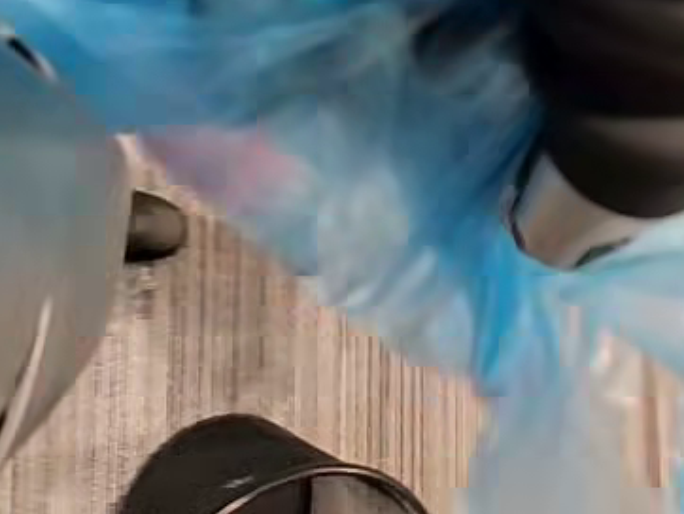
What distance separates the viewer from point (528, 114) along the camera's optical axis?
9.3 cm

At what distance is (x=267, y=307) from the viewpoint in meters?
0.637

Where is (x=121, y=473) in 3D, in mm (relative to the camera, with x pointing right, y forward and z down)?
(-198, 605, 198)

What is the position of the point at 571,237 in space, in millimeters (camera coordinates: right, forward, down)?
(37, 87, -3)

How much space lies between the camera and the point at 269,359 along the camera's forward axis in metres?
0.642

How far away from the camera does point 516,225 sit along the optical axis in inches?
3.80

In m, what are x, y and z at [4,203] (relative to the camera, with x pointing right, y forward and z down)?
(-0.071, 0.140, -0.013)

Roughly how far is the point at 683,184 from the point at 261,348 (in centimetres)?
59.8

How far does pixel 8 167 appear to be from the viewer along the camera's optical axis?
0.142 metres

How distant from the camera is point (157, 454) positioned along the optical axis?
603mm

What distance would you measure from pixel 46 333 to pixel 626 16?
0.162 metres

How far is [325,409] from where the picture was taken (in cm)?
66.7

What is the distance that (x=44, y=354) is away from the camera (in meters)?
0.171

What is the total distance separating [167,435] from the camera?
2.015ft

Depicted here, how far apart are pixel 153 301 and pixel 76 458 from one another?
150 millimetres
